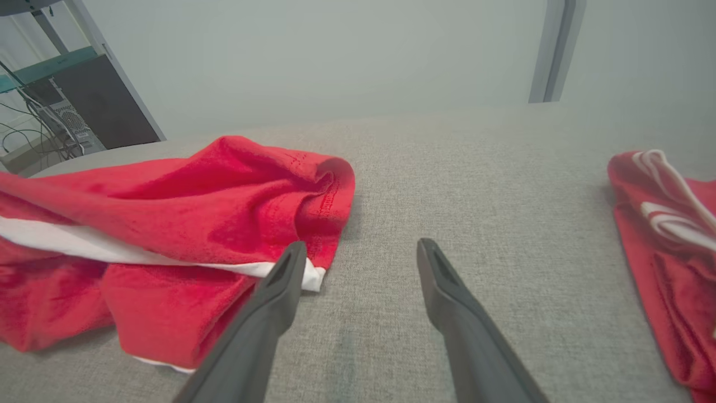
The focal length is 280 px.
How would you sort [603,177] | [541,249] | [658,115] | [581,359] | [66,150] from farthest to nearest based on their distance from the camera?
[66,150], [658,115], [603,177], [541,249], [581,359]

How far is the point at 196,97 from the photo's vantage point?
69.7cm

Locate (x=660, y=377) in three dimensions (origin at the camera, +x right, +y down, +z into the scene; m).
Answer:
(0.126, 0.064, 0.107)

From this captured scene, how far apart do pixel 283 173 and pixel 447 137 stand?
0.174m

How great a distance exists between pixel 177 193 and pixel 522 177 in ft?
0.831

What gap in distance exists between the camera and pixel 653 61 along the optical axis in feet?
1.608

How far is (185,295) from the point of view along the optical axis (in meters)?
0.144

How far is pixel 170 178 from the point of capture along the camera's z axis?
188 millimetres

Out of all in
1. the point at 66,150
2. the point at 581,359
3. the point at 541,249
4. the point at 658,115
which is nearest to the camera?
the point at 581,359

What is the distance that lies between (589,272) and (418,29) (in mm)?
559

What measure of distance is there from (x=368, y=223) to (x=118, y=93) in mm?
1458

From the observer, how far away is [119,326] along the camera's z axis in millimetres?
133

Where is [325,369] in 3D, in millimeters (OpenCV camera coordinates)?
(-15, 70, 131)

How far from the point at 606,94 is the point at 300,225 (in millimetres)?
715

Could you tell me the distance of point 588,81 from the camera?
0.537 m

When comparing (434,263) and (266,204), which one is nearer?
(434,263)

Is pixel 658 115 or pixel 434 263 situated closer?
pixel 434 263

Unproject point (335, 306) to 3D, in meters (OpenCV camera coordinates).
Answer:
(-0.013, 0.046, 0.153)

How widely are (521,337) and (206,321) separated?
0.149m

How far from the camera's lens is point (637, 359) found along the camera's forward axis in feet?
0.371

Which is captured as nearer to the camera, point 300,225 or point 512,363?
point 512,363

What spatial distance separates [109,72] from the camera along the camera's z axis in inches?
41.64

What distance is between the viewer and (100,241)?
162mm
